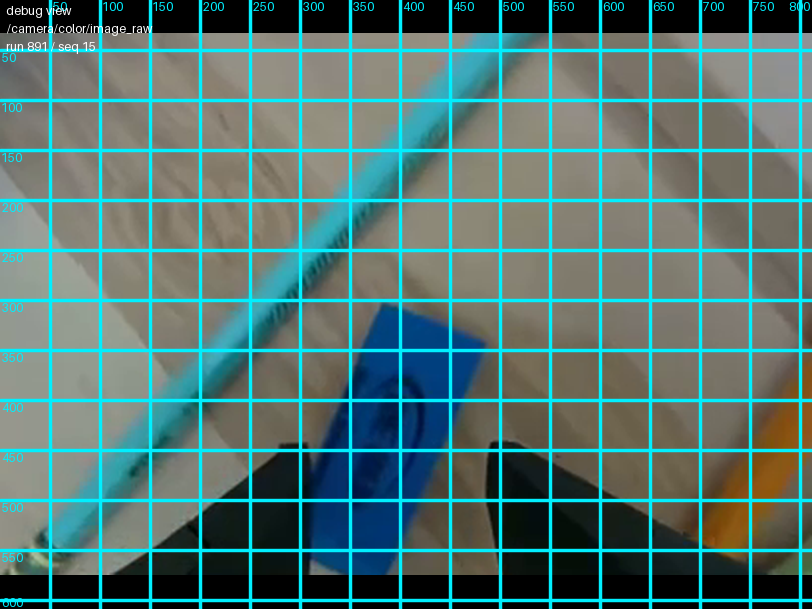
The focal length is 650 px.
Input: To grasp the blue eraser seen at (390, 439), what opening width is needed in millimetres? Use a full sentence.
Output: The width across the blue eraser seen at (390, 439) works out to 20mm.
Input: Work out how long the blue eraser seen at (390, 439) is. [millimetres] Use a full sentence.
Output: The object referred to as the blue eraser seen at (390, 439) is roughly 50mm long.
